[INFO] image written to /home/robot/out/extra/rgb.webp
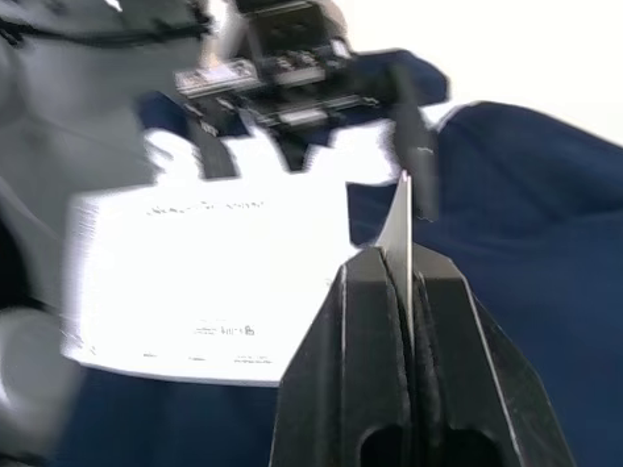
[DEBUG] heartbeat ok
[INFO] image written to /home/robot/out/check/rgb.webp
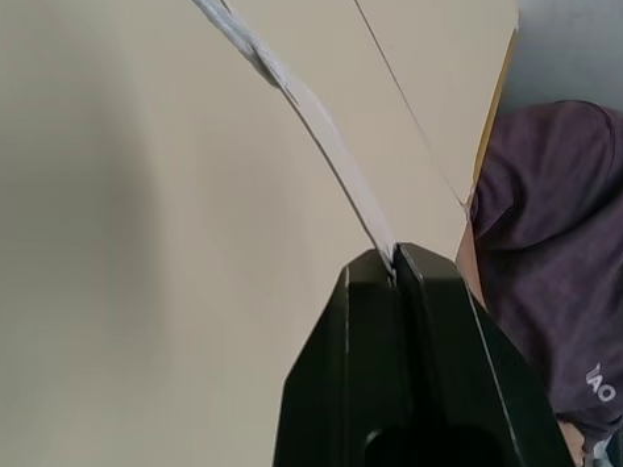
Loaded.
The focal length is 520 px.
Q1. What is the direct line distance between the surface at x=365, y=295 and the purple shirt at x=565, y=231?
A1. Measured in 3D, the distance from the surface at x=365, y=295 to the purple shirt at x=565, y=231 is 0.646m.

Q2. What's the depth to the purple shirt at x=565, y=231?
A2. Looking through the camera, the purple shirt at x=565, y=231 is about 0.639m away.

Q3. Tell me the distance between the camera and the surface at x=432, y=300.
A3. The distance from the camera to the surface at x=432, y=300 is 0.071m.

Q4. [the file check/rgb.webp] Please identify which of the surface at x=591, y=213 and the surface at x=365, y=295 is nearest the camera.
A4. Of the two, the surface at x=591, y=213 and the surface at x=365, y=295, the one nearest the camera is the surface at x=365, y=295.

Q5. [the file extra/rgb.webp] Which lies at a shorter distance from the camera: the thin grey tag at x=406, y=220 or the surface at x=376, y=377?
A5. Between the surface at x=376, y=377 and the thin grey tag at x=406, y=220, the nearer to the camera turns out to be the surface at x=376, y=377.

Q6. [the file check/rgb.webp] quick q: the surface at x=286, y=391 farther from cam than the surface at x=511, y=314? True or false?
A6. False

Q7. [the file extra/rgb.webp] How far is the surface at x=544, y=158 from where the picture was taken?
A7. The surface at x=544, y=158 appears at a camera distance of 0.210m.

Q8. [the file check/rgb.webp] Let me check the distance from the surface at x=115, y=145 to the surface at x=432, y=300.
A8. The actual distance between the surface at x=115, y=145 and the surface at x=432, y=300 is close to 0.121m.

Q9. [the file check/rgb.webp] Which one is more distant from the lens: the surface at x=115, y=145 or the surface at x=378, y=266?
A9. Given the surface at x=115, y=145 and the surface at x=378, y=266, the farther one from the lens is the surface at x=115, y=145.

